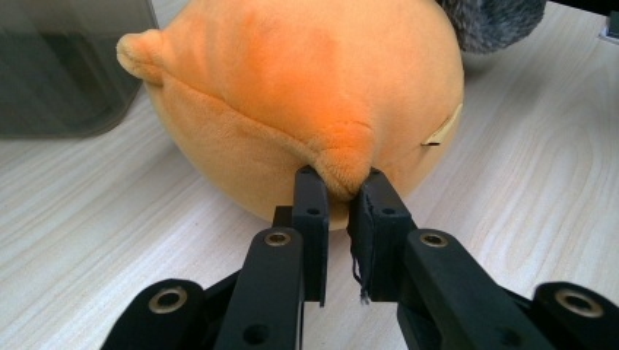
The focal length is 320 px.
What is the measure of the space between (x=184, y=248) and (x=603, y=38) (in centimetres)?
36.7

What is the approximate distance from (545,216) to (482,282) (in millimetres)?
150

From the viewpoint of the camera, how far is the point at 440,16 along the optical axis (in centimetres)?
12.9

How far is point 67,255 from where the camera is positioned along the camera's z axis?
158mm

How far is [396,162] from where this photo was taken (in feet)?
0.386

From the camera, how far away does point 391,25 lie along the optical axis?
0.122 metres

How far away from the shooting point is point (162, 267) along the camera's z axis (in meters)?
0.155

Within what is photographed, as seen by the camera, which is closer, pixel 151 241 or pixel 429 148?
pixel 429 148

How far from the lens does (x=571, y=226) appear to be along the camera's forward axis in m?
0.168

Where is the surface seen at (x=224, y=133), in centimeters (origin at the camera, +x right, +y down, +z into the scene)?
(-2.9, -1.4, 10.9)

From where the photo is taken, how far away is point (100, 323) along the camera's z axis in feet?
0.461

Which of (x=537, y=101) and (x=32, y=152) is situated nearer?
(x=32, y=152)

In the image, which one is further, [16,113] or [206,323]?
[16,113]

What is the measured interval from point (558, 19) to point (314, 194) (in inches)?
13.38

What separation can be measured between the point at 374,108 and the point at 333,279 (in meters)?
0.090

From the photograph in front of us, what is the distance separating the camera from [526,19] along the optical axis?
0.181 meters

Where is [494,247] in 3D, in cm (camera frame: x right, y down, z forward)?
(9.4, 3.7, 16.1)

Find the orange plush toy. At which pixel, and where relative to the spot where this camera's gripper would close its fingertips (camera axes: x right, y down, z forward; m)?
(321, 110), offset (-0.006, -0.026, -0.021)
